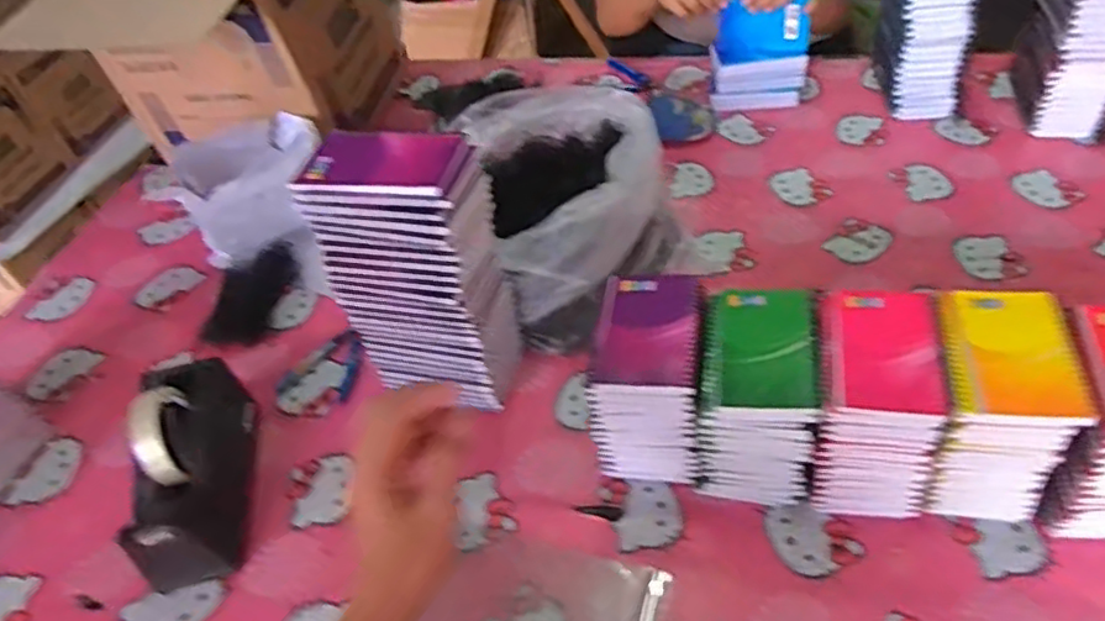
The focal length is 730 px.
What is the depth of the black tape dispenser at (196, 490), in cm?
70.1
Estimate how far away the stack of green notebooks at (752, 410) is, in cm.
67.0
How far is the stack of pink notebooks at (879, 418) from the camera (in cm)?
65.6
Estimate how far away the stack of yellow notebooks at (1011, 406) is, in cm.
64.7
